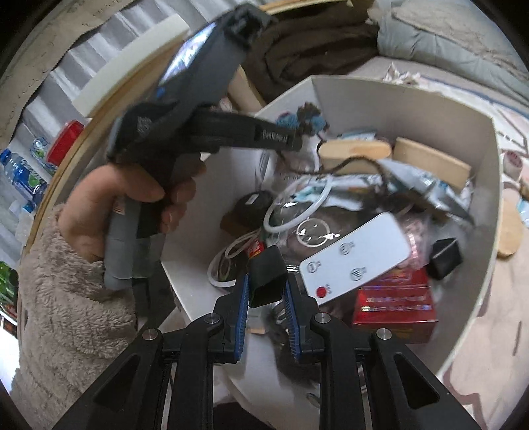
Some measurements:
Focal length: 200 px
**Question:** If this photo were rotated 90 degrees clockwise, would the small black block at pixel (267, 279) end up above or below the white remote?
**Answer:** above

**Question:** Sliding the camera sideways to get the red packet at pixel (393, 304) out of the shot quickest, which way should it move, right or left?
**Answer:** left

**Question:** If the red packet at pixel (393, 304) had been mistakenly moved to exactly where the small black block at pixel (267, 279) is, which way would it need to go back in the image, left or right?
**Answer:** right

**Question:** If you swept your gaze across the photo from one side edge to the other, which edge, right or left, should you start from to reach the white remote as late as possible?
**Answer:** left

